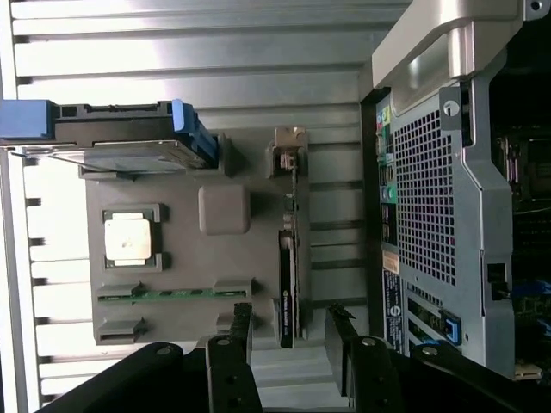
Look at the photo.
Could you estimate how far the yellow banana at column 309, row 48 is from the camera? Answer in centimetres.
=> There isn't a yellow banana in this view.
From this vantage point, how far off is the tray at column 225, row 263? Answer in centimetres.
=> I'd estimate 33.6 cm.
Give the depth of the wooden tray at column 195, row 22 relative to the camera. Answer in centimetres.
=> The camera can't see the wooden tray from here.
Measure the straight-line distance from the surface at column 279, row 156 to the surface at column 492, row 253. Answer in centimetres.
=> I'd say 17.9 cm.
